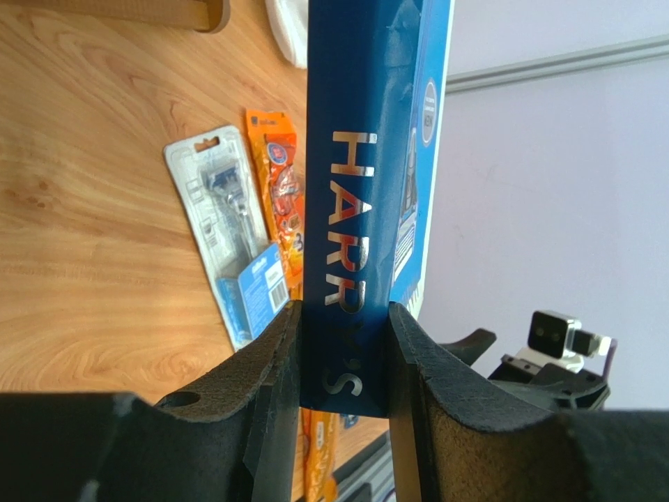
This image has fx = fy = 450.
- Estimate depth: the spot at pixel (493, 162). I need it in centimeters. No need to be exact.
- Roughly 89 centimetres
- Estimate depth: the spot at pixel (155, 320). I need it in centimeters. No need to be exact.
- Roughly 34 centimetres
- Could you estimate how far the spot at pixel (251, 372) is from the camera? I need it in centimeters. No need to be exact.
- Roughly 9 centimetres
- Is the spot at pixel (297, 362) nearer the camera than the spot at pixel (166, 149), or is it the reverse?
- The spot at pixel (297, 362)
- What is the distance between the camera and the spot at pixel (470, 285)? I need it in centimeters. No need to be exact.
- Roughly 88 centimetres
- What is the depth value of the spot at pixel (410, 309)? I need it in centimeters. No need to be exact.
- Roughly 17 centimetres
